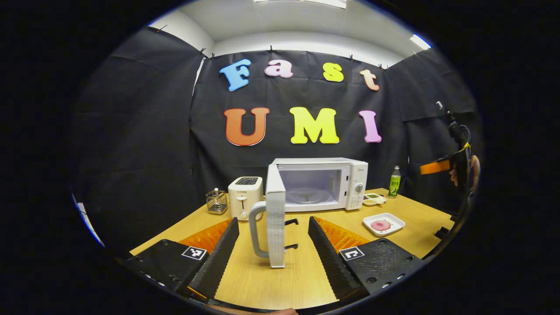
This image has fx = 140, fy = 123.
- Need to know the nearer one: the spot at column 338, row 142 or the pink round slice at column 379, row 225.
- the pink round slice at column 379, row 225
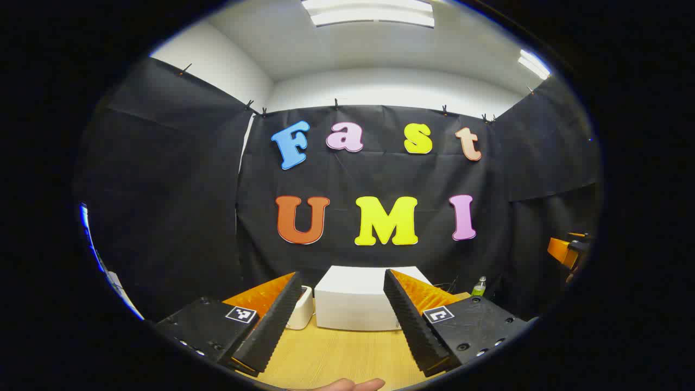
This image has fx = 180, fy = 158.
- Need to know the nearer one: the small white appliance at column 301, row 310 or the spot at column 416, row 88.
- the small white appliance at column 301, row 310
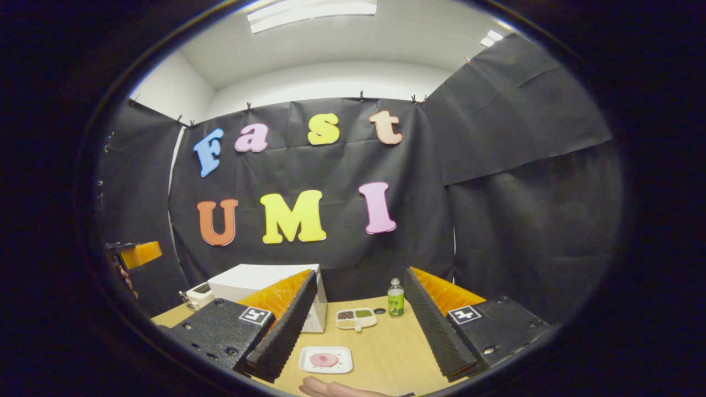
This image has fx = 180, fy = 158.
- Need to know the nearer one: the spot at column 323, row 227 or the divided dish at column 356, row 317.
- the divided dish at column 356, row 317
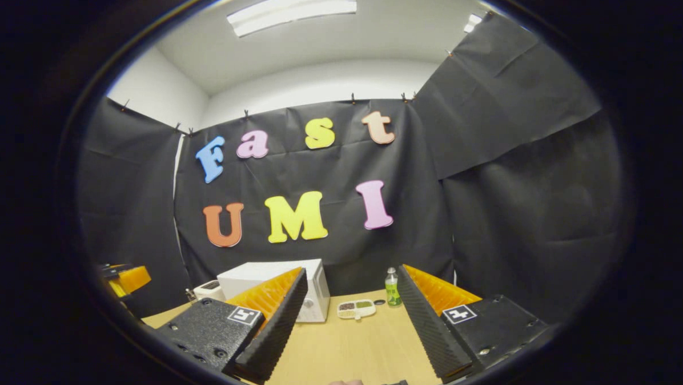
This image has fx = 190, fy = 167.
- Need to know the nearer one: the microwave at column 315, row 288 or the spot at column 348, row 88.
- the microwave at column 315, row 288
